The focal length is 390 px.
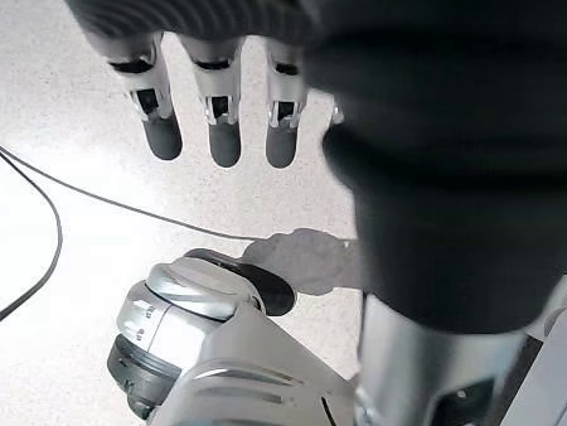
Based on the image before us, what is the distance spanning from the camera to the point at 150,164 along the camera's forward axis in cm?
59.2

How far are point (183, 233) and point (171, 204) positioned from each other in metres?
0.048

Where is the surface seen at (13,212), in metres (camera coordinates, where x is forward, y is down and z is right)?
(0.565, -0.002, -0.418)

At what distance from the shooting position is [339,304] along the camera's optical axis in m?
0.686

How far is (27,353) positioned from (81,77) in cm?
43.1

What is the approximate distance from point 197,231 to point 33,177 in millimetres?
264

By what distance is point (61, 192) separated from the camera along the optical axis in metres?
0.579

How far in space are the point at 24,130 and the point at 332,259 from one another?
1.741ft

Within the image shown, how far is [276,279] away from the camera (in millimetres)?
632

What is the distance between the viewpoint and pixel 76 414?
545 mm

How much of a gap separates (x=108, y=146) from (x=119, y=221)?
0.113m

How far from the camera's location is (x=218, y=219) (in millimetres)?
602

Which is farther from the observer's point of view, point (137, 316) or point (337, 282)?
point (337, 282)

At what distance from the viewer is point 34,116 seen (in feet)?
1.889

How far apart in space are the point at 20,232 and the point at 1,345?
0.595 feet

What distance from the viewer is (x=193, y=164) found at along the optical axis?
60.0cm

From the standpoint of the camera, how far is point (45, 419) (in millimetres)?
541

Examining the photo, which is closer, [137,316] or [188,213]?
[137,316]

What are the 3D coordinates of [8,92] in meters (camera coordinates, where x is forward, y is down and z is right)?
(0.573, -0.179, -0.413)

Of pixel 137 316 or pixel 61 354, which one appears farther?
pixel 61 354

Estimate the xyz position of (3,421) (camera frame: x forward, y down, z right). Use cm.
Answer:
(53.5, 32.9, -44.5)
